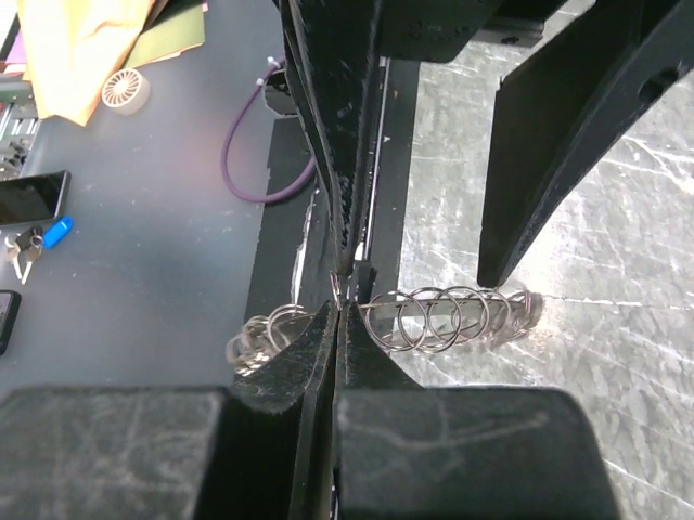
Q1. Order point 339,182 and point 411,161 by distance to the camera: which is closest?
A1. point 339,182

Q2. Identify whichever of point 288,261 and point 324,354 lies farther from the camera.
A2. point 288,261

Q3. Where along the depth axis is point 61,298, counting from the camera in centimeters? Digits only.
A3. 50.8

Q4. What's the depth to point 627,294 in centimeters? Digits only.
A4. 37.0

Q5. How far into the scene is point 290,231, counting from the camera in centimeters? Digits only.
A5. 46.1

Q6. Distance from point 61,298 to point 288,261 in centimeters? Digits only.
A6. 29.3

